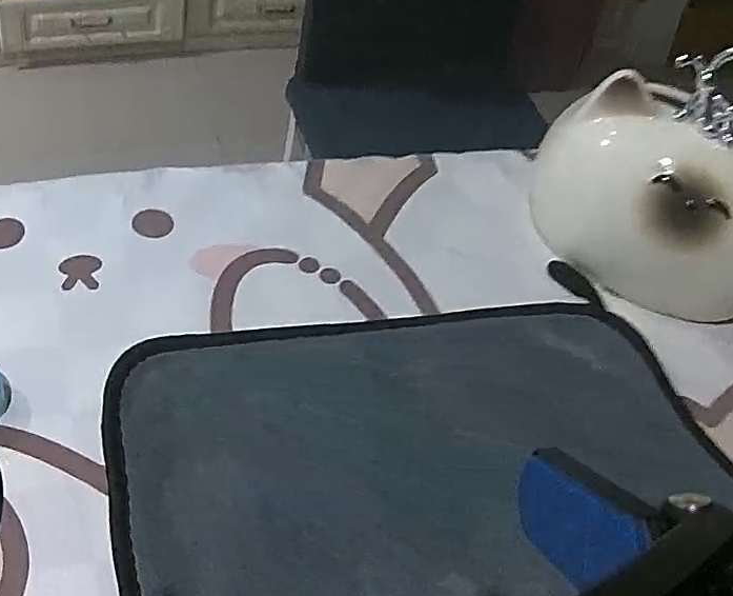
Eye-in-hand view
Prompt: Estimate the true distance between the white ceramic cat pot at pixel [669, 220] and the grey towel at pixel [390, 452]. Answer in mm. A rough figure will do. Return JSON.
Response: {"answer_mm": 214}

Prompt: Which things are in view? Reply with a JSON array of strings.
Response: ["grey mat with black edging", "white tablecloth with cartoon animal print", "white cat-shaped ceramic", "dark chair", "cream drawers", "blue and black gripper finger"]

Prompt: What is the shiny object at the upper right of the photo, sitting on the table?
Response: It is a white ceramic piece shaped like a cat, with a dark patch on its face.

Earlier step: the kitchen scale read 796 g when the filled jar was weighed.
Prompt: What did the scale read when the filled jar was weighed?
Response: The scale read 796 g.

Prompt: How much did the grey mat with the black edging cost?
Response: The photo doesn't show what the mat cost, so I can't tell.

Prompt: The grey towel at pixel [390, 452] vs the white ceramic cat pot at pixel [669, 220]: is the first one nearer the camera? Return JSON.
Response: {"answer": true}

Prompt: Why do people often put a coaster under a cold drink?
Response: A coaster catches the moisture that forms on the glass, so it doesn't mark the table.

